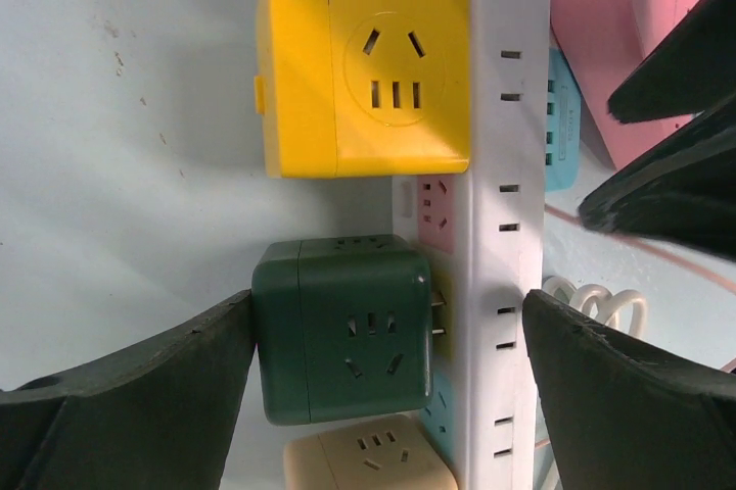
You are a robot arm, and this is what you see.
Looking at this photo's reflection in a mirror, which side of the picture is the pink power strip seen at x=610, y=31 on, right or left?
left

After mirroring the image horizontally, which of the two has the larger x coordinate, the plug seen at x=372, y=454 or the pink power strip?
the plug

